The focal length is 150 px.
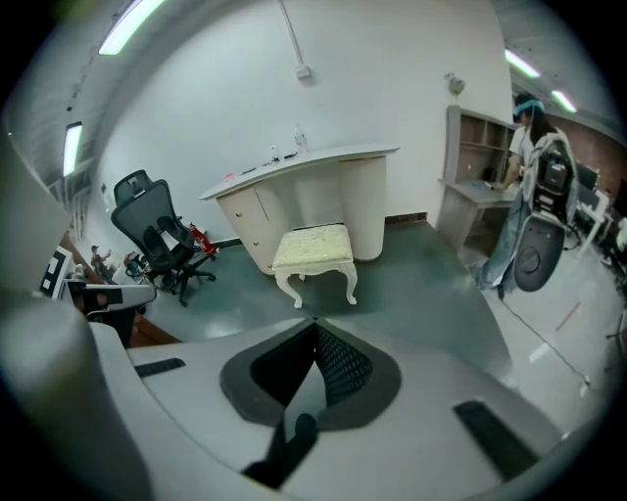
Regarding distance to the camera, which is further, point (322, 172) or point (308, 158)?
point (322, 172)

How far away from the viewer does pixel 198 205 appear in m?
1.33

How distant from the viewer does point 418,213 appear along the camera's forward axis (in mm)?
1343

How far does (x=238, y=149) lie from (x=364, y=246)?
124.7 centimetres

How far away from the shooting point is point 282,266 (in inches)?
25.95

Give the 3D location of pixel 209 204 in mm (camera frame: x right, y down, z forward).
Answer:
(-1098, -439, 1323)

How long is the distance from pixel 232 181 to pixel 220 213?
785 mm

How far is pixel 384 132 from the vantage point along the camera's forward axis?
0.90 metres

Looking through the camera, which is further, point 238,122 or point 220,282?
point 220,282

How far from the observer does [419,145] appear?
3.033ft

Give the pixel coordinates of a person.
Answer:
[524,126]

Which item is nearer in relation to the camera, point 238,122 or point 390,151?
point 390,151

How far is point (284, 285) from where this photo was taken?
744mm

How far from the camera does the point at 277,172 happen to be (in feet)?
2.19

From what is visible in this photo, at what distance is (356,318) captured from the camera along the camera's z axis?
81.7 centimetres

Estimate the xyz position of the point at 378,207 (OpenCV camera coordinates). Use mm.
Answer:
(387, -231, 839)

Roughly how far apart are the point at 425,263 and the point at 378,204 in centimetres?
63.1

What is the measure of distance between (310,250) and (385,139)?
41.18 inches
